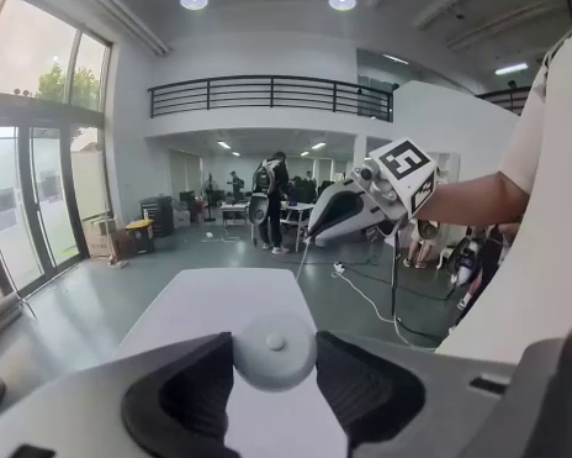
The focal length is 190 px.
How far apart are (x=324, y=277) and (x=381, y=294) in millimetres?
770

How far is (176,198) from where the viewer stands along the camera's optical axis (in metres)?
6.068

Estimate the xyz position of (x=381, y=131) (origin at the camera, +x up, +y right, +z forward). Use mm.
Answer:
(2733, 2663, 4621)

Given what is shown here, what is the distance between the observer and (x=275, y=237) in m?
3.181

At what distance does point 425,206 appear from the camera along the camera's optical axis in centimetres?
27.2

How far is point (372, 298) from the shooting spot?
199.4 centimetres

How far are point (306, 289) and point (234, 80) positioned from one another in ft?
17.314

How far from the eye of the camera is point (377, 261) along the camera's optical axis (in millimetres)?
3006

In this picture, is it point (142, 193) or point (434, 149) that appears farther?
point (142, 193)

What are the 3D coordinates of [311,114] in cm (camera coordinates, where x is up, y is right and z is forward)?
(299.2, 67.7, 445.5)

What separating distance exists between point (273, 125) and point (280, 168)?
238.7cm

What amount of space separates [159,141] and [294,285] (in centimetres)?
630.9

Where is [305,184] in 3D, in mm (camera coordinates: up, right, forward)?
(972, 418, 4008)

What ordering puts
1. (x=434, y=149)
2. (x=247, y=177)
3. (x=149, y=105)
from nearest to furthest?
1. (x=434, y=149)
2. (x=149, y=105)
3. (x=247, y=177)

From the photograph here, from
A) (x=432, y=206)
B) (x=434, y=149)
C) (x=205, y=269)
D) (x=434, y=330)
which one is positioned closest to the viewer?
(x=432, y=206)

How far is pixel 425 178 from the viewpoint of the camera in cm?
20.1

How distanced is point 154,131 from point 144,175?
50.56 inches

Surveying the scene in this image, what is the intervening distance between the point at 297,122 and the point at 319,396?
520.9 cm

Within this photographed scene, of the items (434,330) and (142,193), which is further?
(142,193)

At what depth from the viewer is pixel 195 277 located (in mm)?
921

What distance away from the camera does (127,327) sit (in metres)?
1.323

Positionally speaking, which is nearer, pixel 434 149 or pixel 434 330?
pixel 434 330

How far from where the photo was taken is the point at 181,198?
592.8 centimetres
